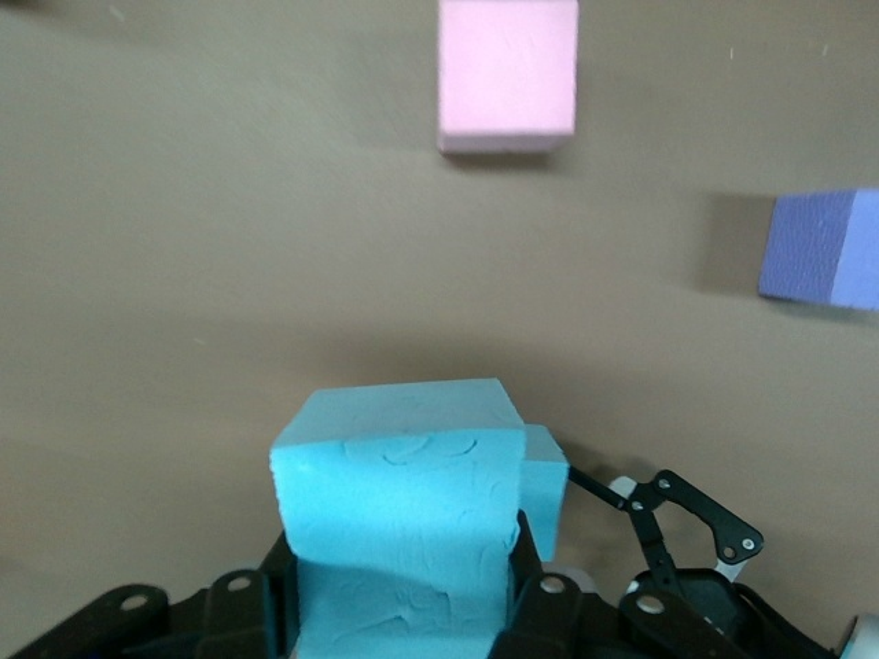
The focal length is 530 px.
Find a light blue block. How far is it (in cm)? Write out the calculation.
Location: (398, 474)
Edge pixels: (282, 519), (514, 519)
Size in the image = 514 - 282 = 232 px
Actual size: about 5.5 cm
Depth = focal length * actual size / size in the image = 530 * 5.5 / 232 = 12.6 cm
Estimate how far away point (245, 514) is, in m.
0.34
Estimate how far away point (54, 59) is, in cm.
28.5
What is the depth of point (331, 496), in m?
0.12
